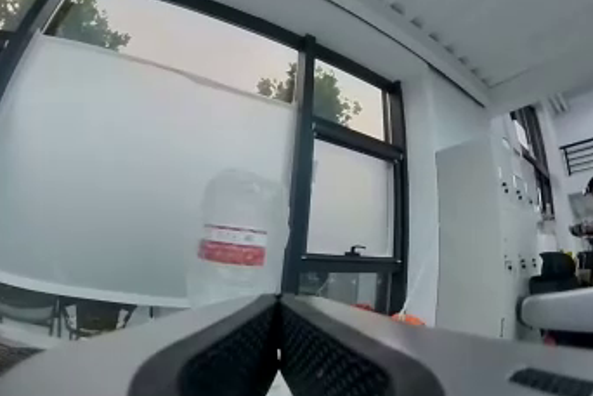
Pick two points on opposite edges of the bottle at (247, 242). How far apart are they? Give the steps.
True span ≈ 24.2 cm
Edges: (200, 236), (282, 247)
Apparent span = sqrt((282 - 200)^2 + (247 - 236)^2) = 83 px
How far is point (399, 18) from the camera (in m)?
1.735
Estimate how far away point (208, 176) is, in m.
1.342
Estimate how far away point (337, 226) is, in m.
1.586
